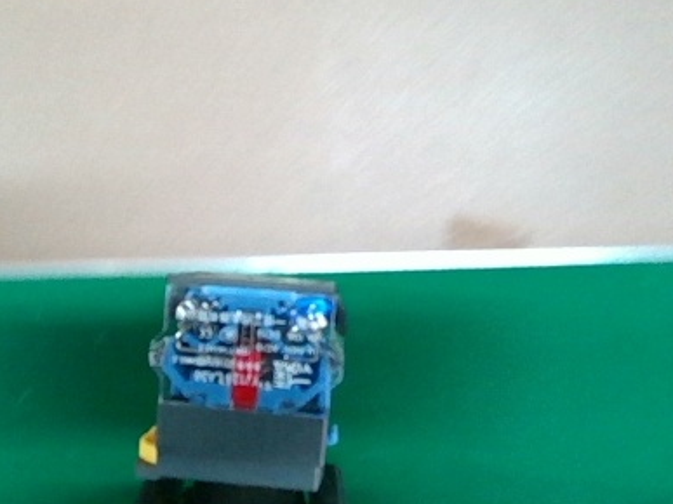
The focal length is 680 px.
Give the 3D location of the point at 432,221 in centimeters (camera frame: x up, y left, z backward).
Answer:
(1.1, -3.4, -24.7)

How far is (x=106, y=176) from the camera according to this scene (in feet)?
0.810

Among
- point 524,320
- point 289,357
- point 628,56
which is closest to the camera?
point 289,357

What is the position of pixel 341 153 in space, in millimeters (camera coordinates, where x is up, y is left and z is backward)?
(36, -2, -246)

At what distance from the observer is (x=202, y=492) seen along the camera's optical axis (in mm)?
128

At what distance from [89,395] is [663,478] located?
0.151m

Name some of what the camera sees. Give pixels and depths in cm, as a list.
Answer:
- held button [247, 364]: 12.1 cm

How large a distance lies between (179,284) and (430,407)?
0.271 ft

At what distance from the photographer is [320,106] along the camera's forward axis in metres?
0.246

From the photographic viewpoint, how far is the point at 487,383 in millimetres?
176

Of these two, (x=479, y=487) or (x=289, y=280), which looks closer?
(x=289, y=280)

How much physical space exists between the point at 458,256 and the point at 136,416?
5.05 inches

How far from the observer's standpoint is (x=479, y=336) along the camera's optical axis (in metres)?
0.176

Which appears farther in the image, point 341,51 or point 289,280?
point 341,51

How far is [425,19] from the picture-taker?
245 millimetres

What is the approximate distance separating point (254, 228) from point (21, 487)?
0.116m

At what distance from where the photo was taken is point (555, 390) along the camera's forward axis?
176mm

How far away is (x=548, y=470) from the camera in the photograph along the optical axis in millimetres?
177
